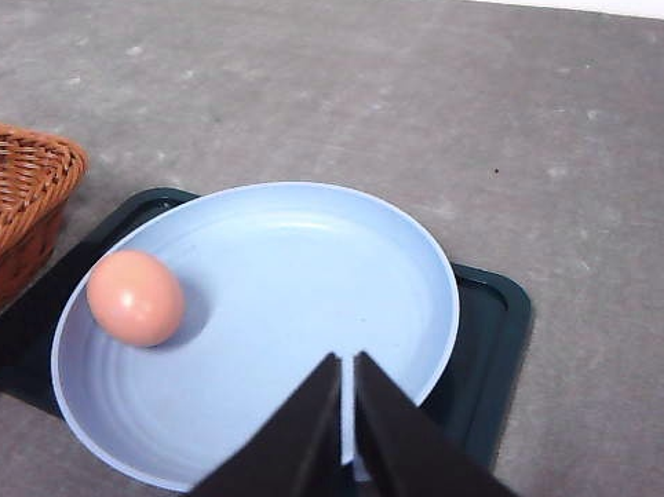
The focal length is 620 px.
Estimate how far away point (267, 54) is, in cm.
58.6
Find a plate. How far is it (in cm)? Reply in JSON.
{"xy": [295, 271], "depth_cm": 35.7}
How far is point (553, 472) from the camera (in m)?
0.273
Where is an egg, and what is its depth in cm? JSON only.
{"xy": [135, 295], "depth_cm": 30.3}
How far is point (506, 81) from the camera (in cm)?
52.8
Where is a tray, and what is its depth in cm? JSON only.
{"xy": [469, 398], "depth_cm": 29.7}
